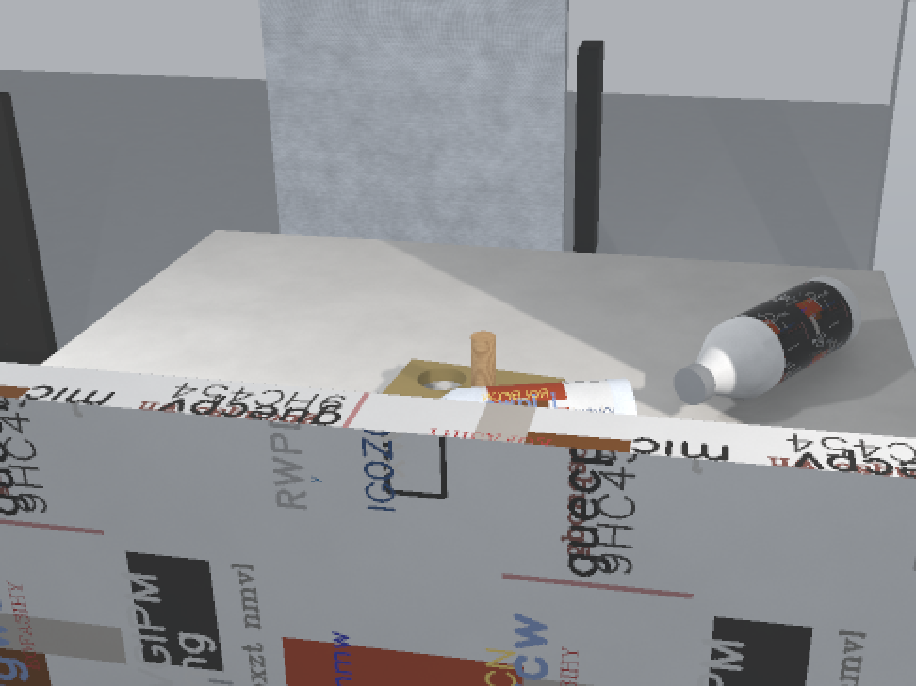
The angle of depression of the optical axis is 25°.
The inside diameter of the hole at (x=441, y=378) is 40 millimeters.
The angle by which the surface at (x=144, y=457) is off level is 90°.
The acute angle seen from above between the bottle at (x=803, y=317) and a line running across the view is 43°.
